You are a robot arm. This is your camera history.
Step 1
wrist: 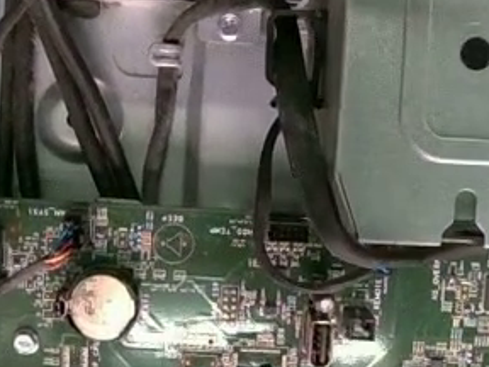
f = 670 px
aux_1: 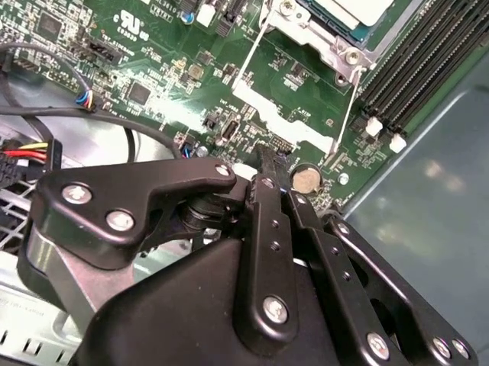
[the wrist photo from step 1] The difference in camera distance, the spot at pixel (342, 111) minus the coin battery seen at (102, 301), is -81 millimeters.
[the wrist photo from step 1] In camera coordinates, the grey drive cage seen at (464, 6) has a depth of 119 millimeters.
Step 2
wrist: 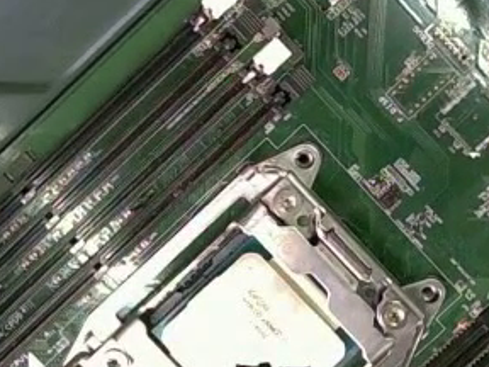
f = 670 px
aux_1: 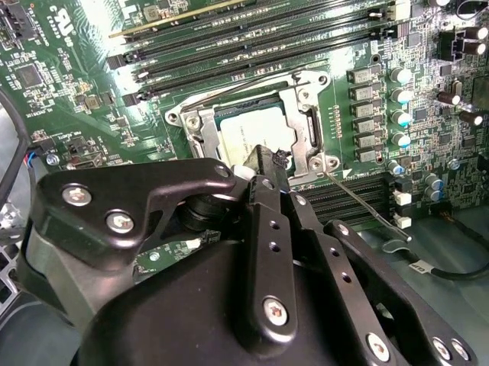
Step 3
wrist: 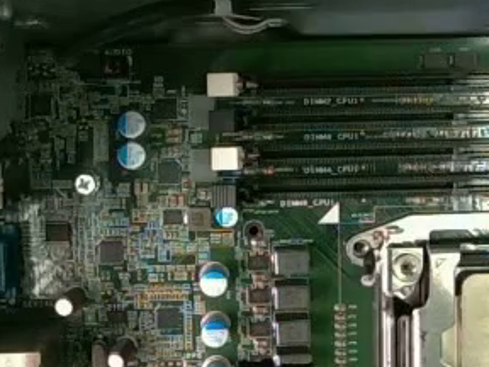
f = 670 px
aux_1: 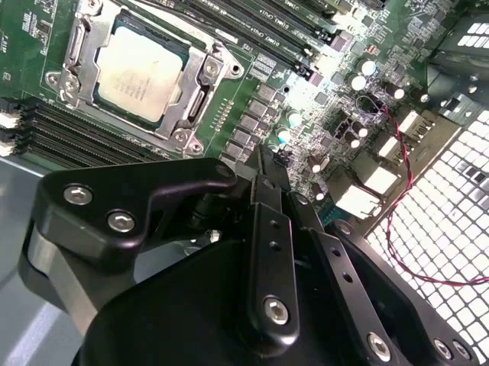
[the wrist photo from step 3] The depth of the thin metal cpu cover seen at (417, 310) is 202 millimeters.
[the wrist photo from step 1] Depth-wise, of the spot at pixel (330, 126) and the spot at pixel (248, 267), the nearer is the spot at pixel (330, 126).
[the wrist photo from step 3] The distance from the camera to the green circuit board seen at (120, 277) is 205 millimeters.
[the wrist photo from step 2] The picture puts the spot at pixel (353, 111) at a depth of 199 millimeters.
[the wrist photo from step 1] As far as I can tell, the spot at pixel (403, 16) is 119 millimeters from the camera.
